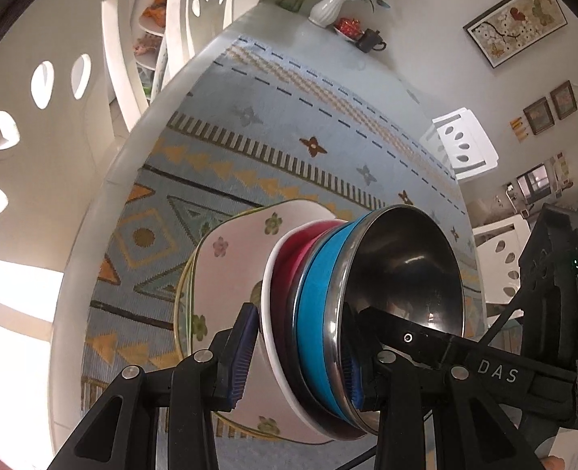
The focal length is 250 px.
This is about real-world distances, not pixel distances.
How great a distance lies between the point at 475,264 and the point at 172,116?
68.6 cm

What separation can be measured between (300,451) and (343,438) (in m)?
0.133

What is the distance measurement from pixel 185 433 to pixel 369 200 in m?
0.346

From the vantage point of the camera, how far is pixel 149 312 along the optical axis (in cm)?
16.1

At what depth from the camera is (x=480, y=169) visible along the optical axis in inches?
26.67

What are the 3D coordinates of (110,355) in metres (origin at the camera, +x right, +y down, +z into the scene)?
(-0.132, 0.085, 0.132)

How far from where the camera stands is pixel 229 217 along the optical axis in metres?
0.225

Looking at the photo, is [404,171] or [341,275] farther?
[404,171]

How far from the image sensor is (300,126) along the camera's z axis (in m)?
0.330

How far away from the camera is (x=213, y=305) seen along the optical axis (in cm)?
14.8

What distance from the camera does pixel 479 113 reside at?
0.911m

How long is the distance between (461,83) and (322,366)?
4.348ft

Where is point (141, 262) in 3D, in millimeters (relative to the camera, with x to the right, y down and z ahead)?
(-116, 21, 171)

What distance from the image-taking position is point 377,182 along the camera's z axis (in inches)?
14.64

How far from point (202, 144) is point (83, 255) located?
159 mm

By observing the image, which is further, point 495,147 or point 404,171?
point 495,147

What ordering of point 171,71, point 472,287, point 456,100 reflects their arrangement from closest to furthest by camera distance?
point 171,71
point 472,287
point 456,100

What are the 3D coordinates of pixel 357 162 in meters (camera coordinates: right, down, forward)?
(0.105, -0.113, 0.366)

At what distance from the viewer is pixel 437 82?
84.7cm

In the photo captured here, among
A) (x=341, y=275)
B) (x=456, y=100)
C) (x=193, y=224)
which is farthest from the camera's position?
(x=456, y=100)

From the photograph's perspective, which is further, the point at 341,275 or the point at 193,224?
the point at 193,224

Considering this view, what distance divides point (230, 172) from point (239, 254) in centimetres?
10.7

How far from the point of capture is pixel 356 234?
0.100 meters
